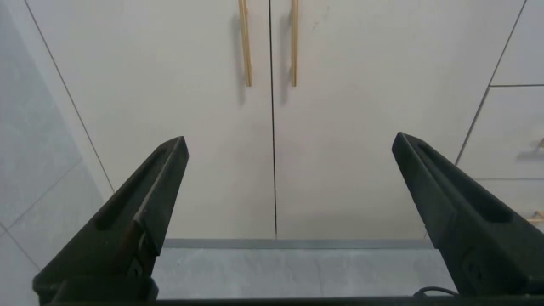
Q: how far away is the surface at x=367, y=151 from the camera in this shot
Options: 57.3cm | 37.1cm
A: 57.3cm
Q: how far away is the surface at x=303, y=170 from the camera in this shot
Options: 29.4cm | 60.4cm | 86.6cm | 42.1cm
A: 60.4cm
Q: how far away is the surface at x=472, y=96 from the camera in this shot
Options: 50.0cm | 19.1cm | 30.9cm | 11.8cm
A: 50.0cm
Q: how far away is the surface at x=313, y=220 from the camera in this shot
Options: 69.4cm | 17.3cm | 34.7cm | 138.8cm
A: 69.4cm
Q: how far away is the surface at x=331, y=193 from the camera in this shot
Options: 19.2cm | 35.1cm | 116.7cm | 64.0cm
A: 64.0cm
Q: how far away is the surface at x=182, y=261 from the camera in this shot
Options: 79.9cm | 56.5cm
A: 79.9cm
